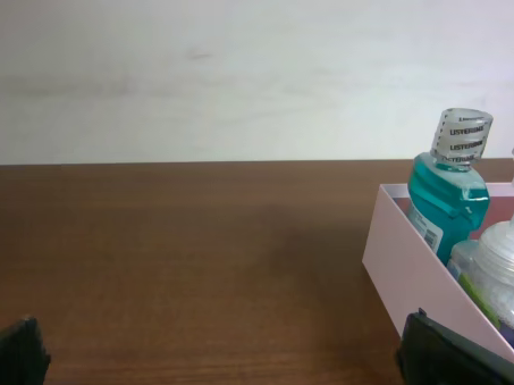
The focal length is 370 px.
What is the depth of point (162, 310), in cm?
33.2
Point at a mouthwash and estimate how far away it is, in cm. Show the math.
Location: (447, 186)
Edges: (408, 184), (486, 187)
Apparent size = sqrt((486 - 408)**2 + (187 - 184)**2) = 78 px
Physical size ~ 5.5 cm
Depth = focal length * physical size / apparent size = 370 * 5.5 / 78 = 26.1 cm
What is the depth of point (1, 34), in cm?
53.7
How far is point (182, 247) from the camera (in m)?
0.42
